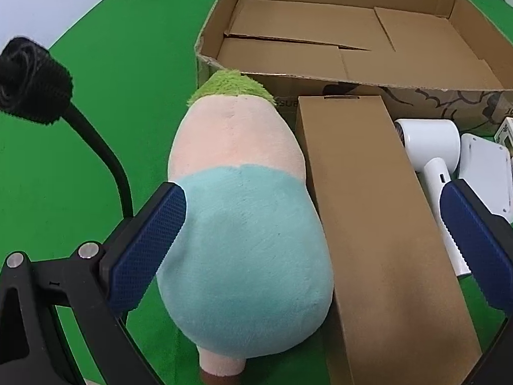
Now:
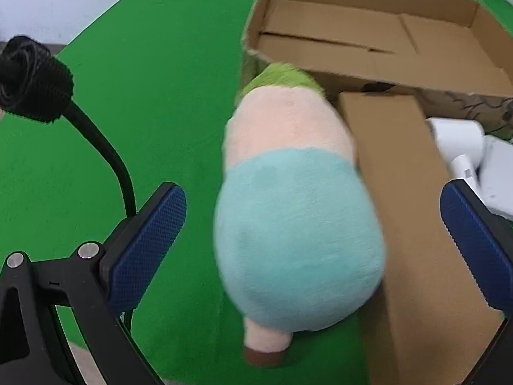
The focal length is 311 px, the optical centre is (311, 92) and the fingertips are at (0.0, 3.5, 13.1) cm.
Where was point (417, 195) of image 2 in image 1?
[382, 207]
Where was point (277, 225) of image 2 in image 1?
[202, 254]
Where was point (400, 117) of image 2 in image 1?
[366, 120]
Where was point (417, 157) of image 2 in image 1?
[384, 164]
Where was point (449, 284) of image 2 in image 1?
[407, 308]
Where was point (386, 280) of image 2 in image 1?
[337, 307]
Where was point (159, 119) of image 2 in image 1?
[119, 133]
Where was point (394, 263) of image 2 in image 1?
[346, 289]
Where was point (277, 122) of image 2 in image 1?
[214, 137]
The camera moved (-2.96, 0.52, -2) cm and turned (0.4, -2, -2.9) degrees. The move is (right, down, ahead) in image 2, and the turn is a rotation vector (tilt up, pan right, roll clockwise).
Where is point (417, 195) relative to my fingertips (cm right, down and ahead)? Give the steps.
In image 1: (382, 207)
Lens distortion: too large to triangulate
Depth by eye ≈ 20.7 cm
Right of the camera ≈ 7.7 cm
Down from the camera ≈ 7.5 cm
From the fingertips = (right, down, depth) - fingertips = (7.7, 7.5, 20.7) - (0.0, 3.5, 13.1) = (7.7, 4.0, 7.6) cm
If I closed now, would that point be between the fingertips? no
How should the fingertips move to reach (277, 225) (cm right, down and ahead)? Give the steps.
In image 1: (202, 254)
Lens distortion: too large to triangulate
Depth by eye ≈ 13.1 cm
Right of the camera ≈ -1.5 cm
Down from the camera ≈ 6.0 cm
From the fingertips = (right, down, depth) - fingertips = (-1.5, 6.0, 13.1) - (0.0, 3.5, 13.1) = (-1.5, 2.5, 0.0) cm
If I closed now, would that point be between the fingertips? no
